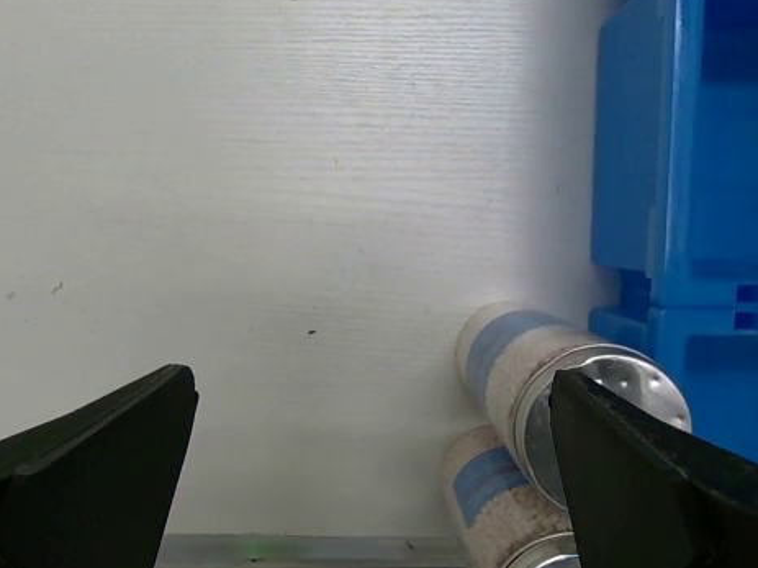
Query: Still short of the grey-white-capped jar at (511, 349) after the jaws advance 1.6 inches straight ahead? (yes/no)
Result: yes
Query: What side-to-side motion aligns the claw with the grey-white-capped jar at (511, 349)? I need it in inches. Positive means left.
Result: -2.1
